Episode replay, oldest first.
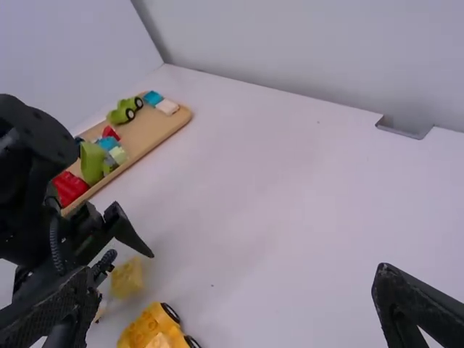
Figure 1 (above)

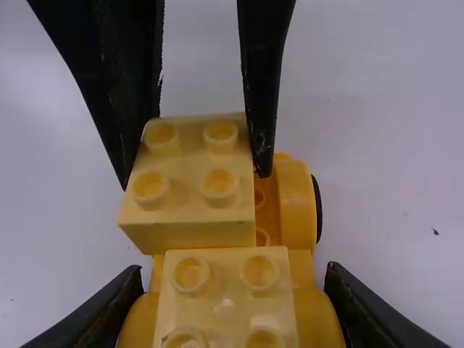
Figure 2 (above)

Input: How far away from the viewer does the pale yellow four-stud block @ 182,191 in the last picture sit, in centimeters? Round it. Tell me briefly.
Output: The depth is 7 centimeters.
